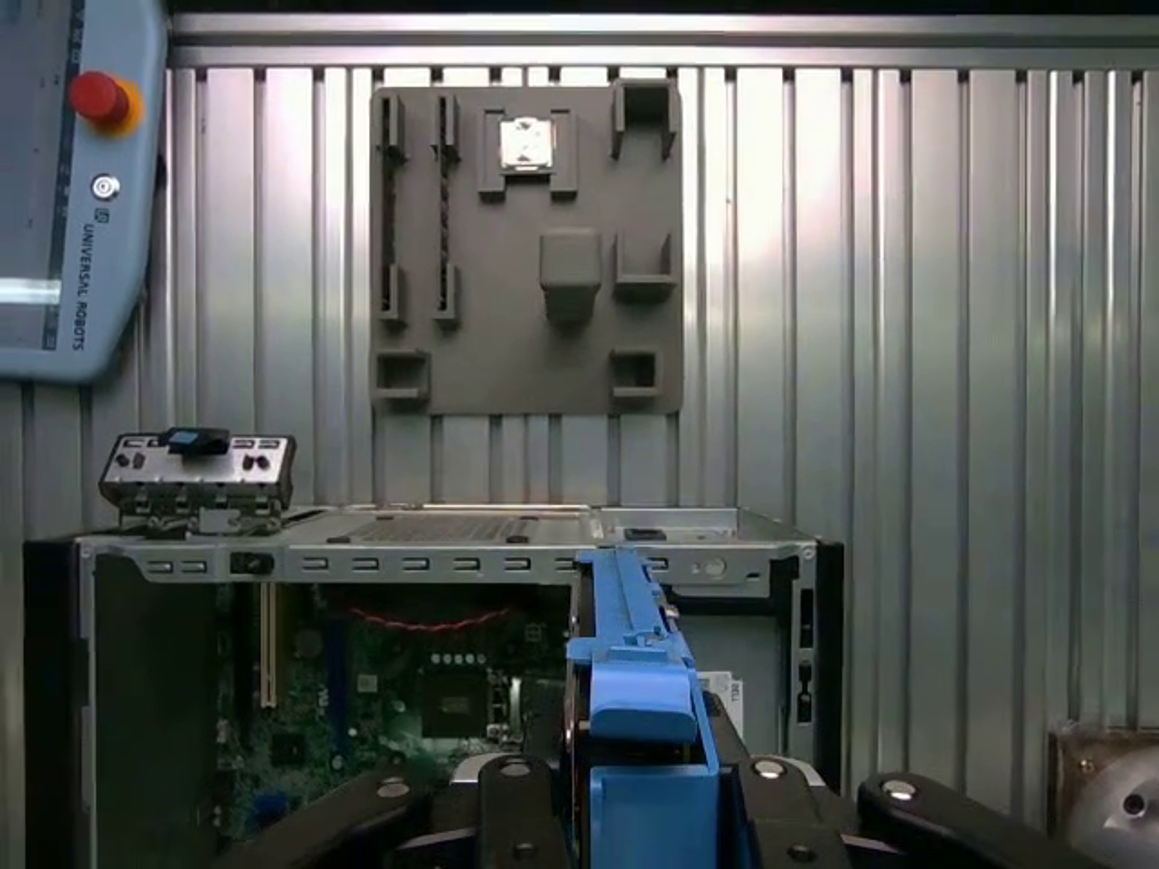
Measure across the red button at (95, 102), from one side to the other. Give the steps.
Physical span ≈ 2.9 cm
Opposite edges: (82, 116), (117, 81)
Span in pixels = √((117 - 82)² + (116 - 81)²) = 49 px
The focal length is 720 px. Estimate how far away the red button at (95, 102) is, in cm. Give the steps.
Distance = focal length · physical span / span in pixels = 720 · 2.9 / 49 = 42.6 cm
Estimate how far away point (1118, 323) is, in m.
0.490
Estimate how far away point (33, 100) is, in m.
0.445
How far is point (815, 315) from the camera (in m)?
0.486
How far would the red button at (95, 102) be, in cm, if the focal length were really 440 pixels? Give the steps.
Distance = focal length · physical span / span in pixels = 440 · 2.9 / 49 = 26.0 cm
